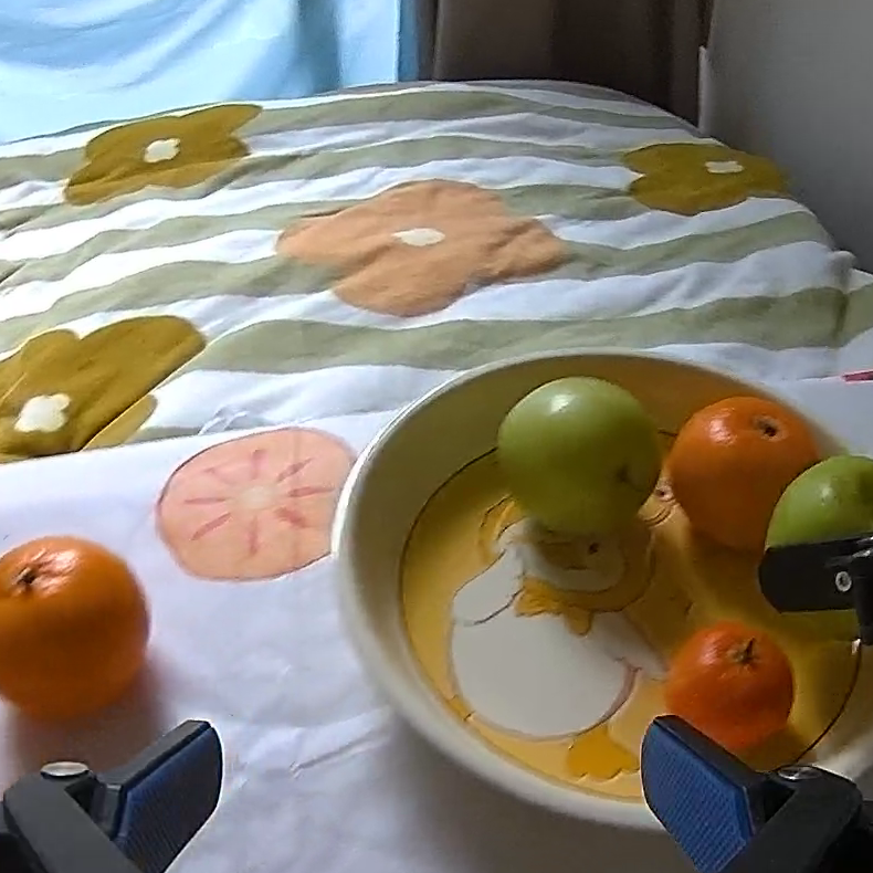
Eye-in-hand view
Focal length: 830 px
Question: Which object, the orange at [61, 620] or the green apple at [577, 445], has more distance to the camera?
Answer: That would be the green apple.

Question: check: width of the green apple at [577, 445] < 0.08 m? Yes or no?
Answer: Yes

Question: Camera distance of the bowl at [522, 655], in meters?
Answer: That's 0.257 m.

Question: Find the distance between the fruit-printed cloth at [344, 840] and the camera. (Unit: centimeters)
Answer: About 22.3 cm from the camera.

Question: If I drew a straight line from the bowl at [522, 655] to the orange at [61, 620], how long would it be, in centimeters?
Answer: ~14.2 cm

